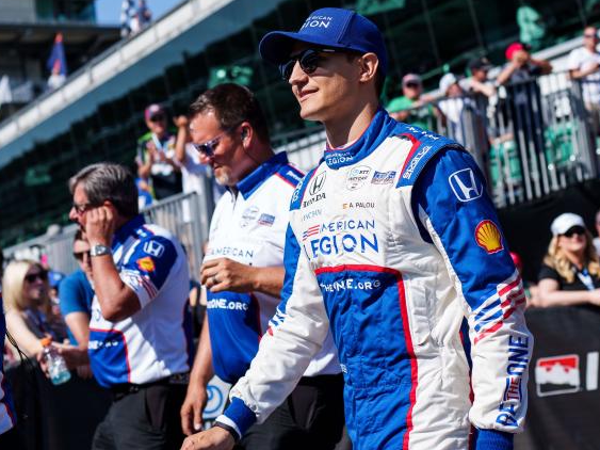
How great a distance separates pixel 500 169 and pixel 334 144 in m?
9.80

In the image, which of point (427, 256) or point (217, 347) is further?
point (217, 347)

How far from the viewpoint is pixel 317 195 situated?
3485 mm

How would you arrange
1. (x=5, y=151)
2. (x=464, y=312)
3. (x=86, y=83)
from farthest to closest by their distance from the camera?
1. (x=5, y=151)
2. (x=86, y=83)
3. (x=464, y=312)

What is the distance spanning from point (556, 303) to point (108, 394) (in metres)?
3.30

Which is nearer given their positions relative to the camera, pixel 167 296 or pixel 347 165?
pixel 347 165

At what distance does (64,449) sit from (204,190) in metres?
4.82

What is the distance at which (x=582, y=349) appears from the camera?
8094 mm

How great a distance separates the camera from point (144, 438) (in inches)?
198

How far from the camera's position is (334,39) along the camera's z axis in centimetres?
345

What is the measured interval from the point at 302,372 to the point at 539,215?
9279 millimetres

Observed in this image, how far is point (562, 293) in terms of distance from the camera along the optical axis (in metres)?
8.32

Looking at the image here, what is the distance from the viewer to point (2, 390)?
3.43 m

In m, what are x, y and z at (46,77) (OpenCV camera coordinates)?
(-15.46, -9.00, 68.30)

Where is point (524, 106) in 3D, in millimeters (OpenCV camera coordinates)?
(2606, -1378, 13203)

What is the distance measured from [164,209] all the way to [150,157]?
1277 millimetres

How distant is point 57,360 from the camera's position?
6943 mm

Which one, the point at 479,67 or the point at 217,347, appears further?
the point at 479,67

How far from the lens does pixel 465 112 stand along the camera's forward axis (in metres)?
13.1

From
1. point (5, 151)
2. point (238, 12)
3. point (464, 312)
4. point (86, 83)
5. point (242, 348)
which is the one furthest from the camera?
point (5, 151)

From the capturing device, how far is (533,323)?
316 inches

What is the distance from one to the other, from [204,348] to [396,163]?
6.21ft

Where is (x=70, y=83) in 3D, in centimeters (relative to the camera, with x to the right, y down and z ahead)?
(-840, -518, 4113)
